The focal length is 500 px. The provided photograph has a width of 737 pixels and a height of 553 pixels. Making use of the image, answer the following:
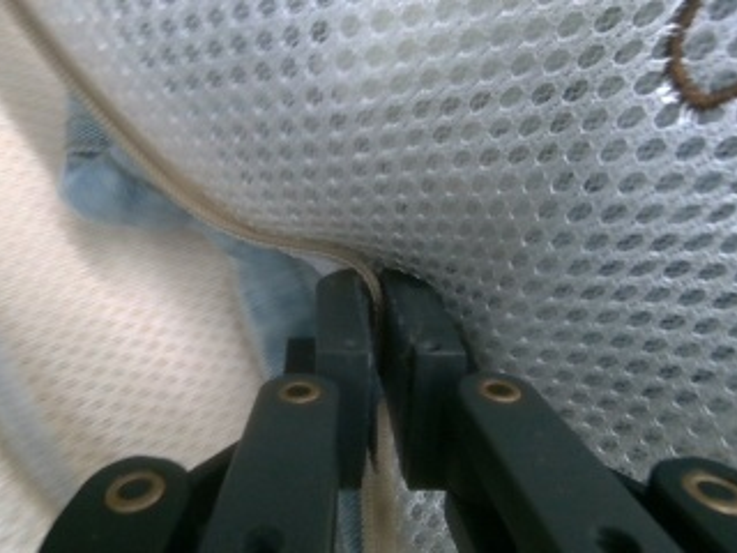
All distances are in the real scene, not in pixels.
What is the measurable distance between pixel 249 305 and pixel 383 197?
4.9cm

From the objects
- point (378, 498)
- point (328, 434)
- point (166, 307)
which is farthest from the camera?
point (166, 307)

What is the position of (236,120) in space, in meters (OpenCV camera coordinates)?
(-0.022, -0.026, 0.082)

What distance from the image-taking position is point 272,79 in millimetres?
76

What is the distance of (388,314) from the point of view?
92 millimetres

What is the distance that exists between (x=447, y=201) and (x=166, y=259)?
84mm

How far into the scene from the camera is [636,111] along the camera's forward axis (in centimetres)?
6.4

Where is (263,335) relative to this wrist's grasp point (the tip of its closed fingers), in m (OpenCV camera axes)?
(-0.023, 0.007, 0.002)

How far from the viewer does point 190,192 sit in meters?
0.10

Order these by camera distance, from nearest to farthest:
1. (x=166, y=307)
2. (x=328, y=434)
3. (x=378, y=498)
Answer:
(x=328, y=434)
(x=378, y=498)
(x=166, y=307)

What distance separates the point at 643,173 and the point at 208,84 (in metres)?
0.07

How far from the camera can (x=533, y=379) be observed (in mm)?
85

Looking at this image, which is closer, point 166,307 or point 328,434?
point 328,434

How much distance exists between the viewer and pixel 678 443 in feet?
0.25

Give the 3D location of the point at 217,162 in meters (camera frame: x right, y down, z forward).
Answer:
(-0.027, -0.021, 0.089)

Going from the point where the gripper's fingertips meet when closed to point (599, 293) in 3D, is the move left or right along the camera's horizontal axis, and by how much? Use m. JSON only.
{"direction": "right", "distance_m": 0.035}

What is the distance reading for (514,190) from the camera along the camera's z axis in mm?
74

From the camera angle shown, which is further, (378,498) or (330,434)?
(378,498)

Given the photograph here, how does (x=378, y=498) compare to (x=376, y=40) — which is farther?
(x=378, y=498)

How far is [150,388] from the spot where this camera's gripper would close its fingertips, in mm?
57

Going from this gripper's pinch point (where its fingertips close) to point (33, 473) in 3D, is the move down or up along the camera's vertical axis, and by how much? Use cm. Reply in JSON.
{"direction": "down", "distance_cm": 3.9}

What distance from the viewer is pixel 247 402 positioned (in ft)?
0.36

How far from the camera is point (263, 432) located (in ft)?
0.20

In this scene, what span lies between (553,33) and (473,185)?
0.072 ft

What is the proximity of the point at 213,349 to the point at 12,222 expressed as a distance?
0.207ft

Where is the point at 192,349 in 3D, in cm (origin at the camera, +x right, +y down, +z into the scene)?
(-4.6, 1.9, 12.6)

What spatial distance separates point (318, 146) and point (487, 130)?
2.6 cm
